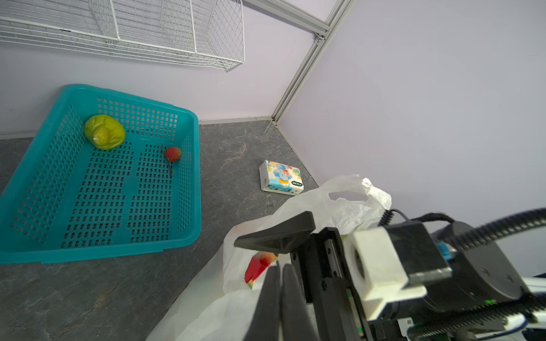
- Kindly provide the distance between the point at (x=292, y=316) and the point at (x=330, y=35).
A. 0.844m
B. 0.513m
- A. 0.844m
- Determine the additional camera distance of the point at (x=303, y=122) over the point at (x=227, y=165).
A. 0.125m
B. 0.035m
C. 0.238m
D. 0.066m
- C. 0.238m
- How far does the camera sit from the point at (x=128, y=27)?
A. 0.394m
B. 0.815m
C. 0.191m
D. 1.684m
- A. 0.394m
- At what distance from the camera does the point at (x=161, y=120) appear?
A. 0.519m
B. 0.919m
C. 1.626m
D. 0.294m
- A. 0.519m
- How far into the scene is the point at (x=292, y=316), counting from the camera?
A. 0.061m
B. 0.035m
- A. 0.061m
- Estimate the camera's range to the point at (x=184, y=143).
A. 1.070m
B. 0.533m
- B. 0.533m
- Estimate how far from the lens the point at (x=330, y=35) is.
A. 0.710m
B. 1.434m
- A. 0.710m
